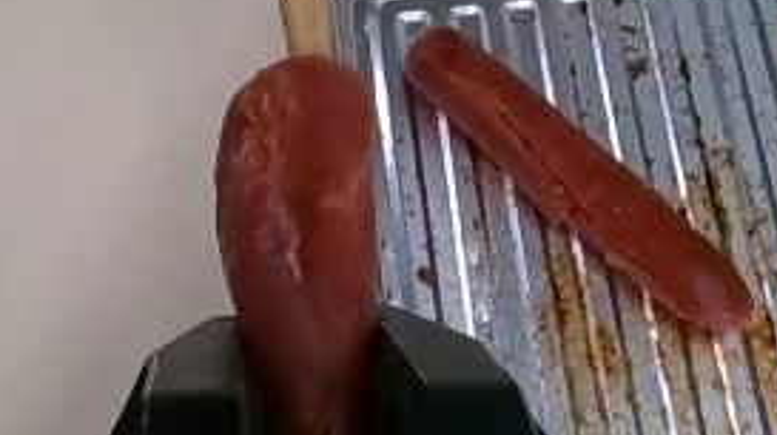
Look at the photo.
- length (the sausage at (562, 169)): 9.0 centimeters
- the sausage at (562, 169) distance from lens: 23.7 centimeters
